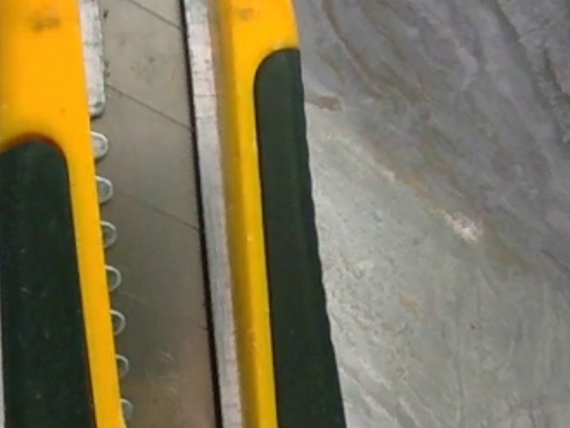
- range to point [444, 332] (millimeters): 278
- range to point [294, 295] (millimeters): 64
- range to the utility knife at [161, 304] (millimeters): 71
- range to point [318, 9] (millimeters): 291
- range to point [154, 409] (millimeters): 70
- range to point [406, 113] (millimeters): 294
